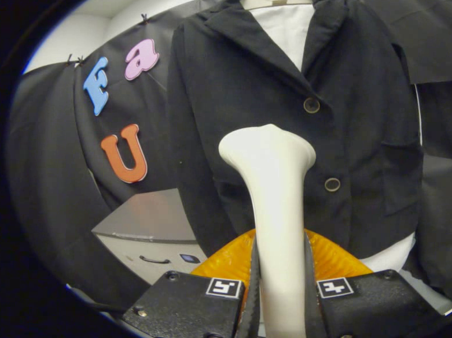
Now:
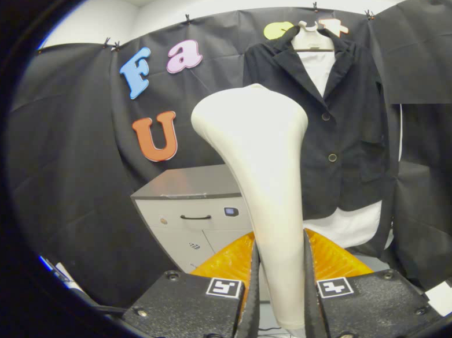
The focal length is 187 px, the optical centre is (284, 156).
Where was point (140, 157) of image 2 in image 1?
[114, 179]
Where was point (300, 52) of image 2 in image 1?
[253, 10]
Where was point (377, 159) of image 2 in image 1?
[411, 172]
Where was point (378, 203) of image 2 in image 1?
[409, 236]
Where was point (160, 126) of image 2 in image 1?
[125, 143]
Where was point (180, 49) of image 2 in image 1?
[137, 51]
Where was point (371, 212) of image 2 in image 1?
[398, 249]
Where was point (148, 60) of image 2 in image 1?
[106, 70]
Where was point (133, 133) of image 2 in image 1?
[103, 153]
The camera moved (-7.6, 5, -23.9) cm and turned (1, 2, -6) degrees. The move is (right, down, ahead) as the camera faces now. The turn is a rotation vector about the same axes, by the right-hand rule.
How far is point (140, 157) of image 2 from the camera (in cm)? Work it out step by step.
Same point in image 1: (114, 179)
Lens distortion: too large to triangulate
Depth by eye: about 88.0 cm
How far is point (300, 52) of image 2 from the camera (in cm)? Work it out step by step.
Same point in image 1: (253, 10)
Lens distortion: too large to triangulate
Depth by eye: about 46.8 cm
